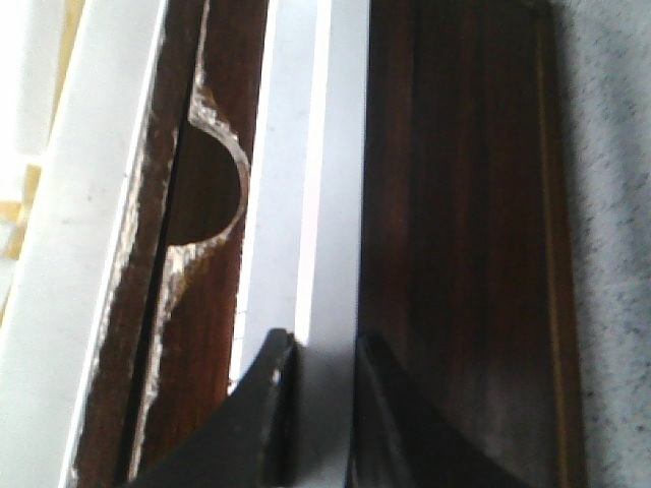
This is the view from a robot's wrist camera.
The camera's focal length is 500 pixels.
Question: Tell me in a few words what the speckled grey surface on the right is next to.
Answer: A dark brown wooden panel

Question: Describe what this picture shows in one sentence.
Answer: A tilted close-up shows dark brown wooden panels with pale metallic strips, a speckled grey surface on the right, and blurry dark gripper fingers at the bottom.

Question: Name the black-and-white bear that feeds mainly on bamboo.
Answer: The giant panda

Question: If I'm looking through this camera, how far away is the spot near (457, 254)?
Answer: Approx. 22 centimetres

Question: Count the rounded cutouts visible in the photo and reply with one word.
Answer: One

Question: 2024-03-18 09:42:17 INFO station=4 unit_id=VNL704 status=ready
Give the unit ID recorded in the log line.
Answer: VNL704

